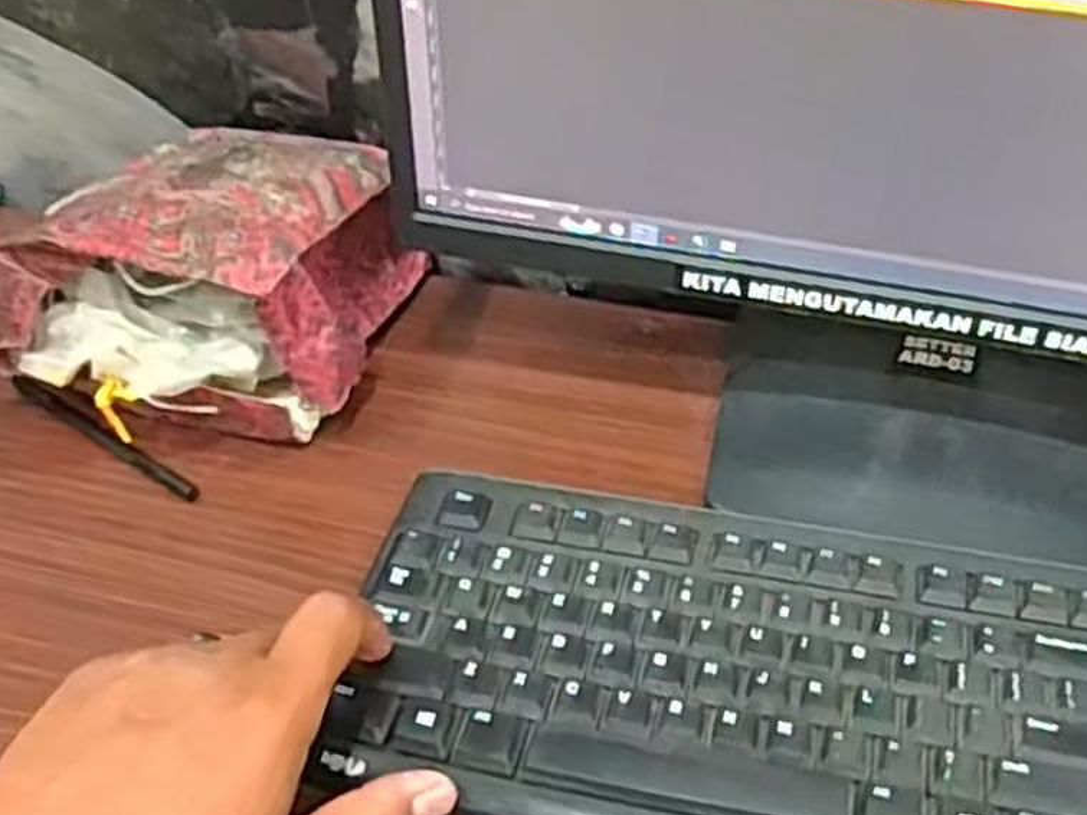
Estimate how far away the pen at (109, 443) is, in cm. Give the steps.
Opposite edges: (15, 375), (199, 496)
Physical size across the view ≈ 10.3 cm
Apparent size = sqrt((199 - 15)^2 + (496 - 375)^2) = 220 px
Focal length ≈ 1100 px
Distance from the camera = focal length * physical size / apparent size = 1100 * 10.3 / 220 = 51.5 cm
